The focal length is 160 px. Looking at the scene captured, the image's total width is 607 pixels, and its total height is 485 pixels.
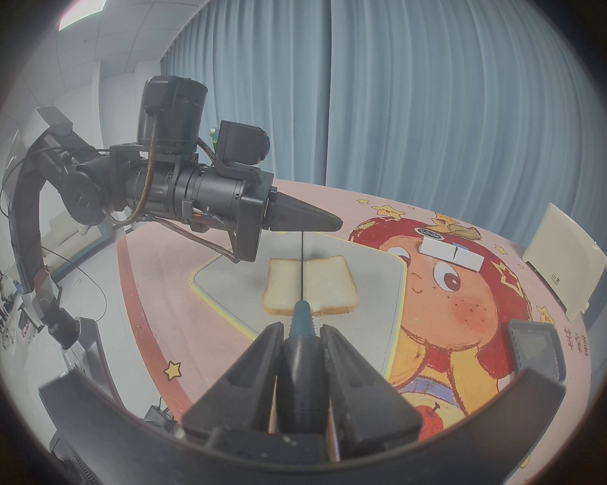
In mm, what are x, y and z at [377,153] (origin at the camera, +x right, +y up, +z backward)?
(421, 499, -806)

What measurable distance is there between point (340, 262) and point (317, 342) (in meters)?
0.143

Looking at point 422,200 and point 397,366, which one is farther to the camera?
point 422,200

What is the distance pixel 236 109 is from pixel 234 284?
1.588 metres

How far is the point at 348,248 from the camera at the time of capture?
0.819 ft

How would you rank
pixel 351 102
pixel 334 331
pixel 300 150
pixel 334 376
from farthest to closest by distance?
pixel 300 150 → pixel 351 102 → pixel 334 331 → pixel 334 376

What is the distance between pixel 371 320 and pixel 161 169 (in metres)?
0.237

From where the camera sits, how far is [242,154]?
111mm

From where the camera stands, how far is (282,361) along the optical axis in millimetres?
68

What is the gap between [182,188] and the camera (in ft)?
0.353

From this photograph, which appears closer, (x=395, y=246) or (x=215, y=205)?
(x=215, y=205)

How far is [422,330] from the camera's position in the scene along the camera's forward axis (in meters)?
0.135

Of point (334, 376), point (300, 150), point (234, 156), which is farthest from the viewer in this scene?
point (300, 150)

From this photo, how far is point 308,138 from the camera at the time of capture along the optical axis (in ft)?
3.073

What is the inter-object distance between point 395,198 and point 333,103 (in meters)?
0.636

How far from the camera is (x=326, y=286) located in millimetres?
176

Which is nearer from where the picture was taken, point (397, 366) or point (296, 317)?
point (296, 317)

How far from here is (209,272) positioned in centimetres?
20.7

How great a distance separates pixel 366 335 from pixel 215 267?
0.207 m

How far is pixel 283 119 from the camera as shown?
978 mm

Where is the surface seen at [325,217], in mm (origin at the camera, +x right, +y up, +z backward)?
(21, 24, -154)

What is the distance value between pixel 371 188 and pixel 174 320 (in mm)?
1040

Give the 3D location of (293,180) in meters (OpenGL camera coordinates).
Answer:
(-0.070, 0.454, -1.158)
